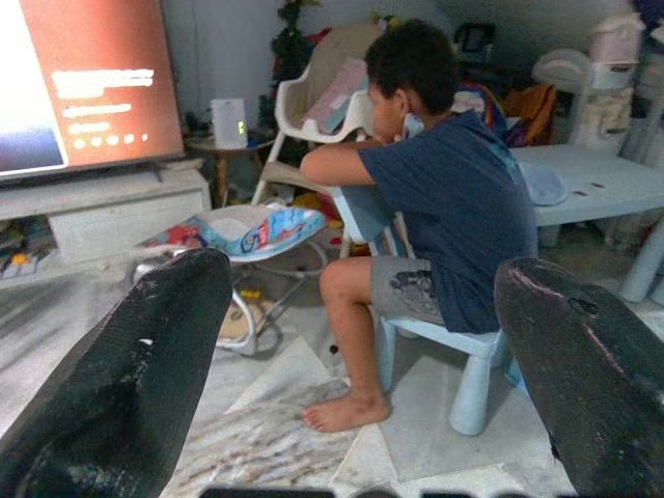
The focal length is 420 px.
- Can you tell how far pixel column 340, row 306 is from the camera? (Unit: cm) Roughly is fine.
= 93
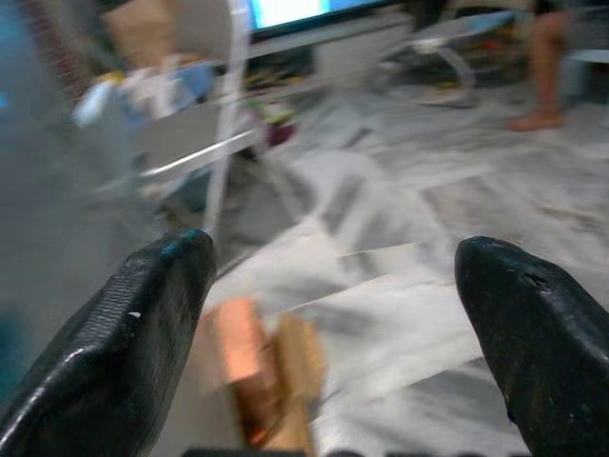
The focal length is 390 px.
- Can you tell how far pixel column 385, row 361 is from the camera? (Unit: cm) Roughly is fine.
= 91
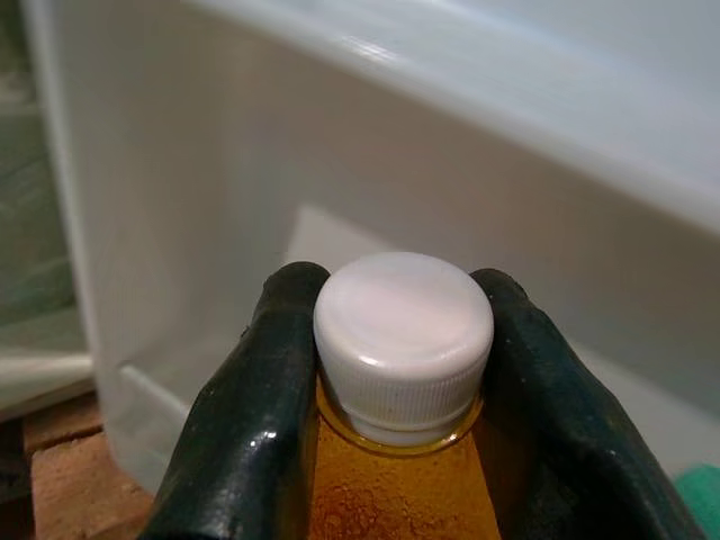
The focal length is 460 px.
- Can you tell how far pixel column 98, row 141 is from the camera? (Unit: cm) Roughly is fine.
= 16
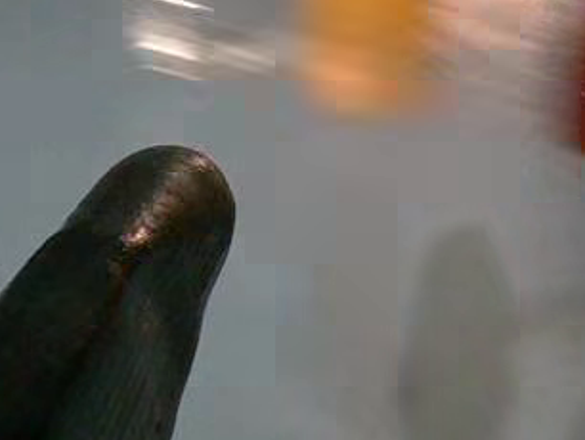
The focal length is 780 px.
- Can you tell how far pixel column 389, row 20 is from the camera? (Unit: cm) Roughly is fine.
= 25
